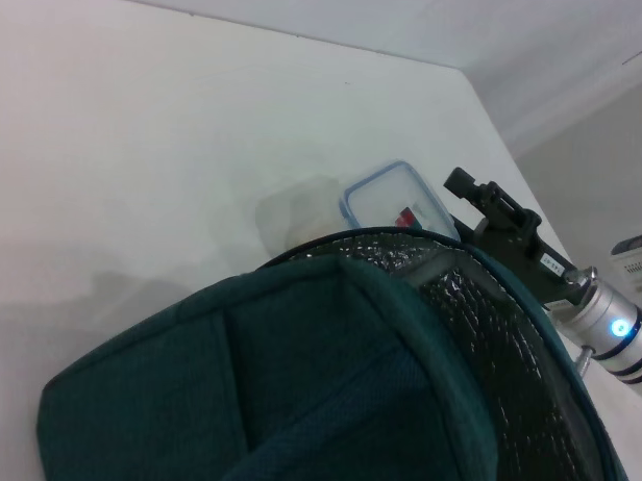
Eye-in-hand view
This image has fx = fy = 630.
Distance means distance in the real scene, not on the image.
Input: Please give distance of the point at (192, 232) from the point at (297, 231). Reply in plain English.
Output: The point at (192, 232) and the point at (297, 231) are 9.9 cm apart.
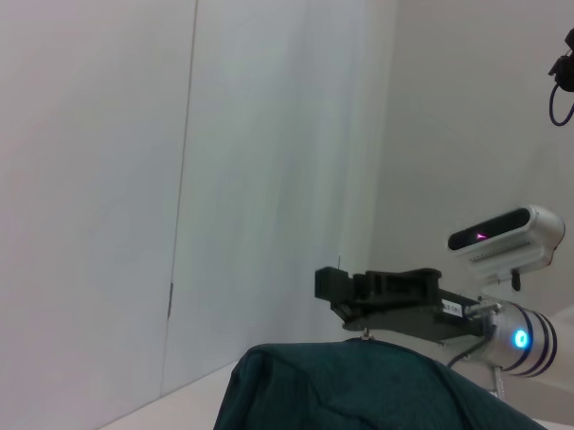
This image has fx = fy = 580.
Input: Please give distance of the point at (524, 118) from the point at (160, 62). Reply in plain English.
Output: The point at (524, 118) and the point at (160, 62) are 107.2 cm apart.
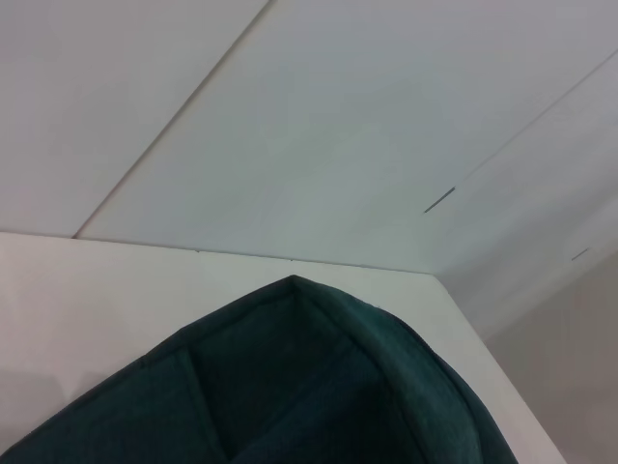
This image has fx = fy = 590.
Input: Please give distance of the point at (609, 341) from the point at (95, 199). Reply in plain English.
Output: The point at (609, 341) and the point at (95, 199) are 132.2 cm apart.
